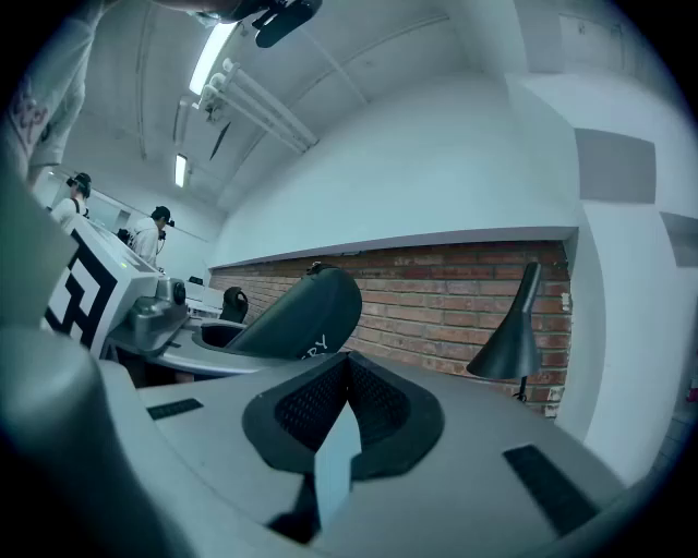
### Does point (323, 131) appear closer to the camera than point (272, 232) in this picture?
Nope

